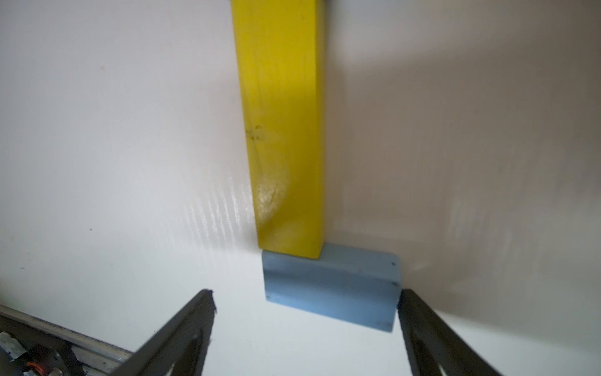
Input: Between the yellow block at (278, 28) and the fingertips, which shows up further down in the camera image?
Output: In the camera image, the fingertips appear further down.
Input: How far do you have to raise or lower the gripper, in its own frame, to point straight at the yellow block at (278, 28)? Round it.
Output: It's 10 cm up.
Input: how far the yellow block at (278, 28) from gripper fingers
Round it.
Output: Estimated at 10 cm.
